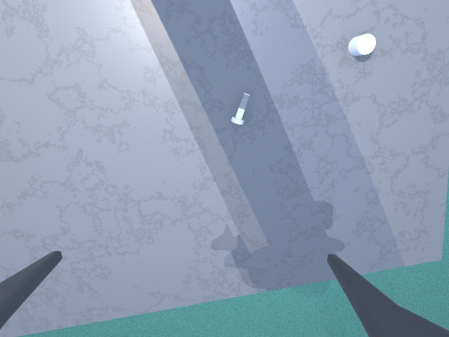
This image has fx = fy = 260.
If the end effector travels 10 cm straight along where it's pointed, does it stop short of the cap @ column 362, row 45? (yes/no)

yes

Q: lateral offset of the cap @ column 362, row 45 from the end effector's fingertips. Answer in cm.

My estimate is 18.9 cm to the right.

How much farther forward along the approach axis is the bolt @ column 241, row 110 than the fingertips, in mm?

About 298 mm along the axis.

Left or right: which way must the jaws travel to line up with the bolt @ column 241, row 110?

Hmm, right.

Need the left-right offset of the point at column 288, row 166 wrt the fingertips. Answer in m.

0.114 m to the right, more or less.

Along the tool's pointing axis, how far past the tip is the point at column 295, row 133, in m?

The point at column 295, row 133 is 0.313 m ahead.

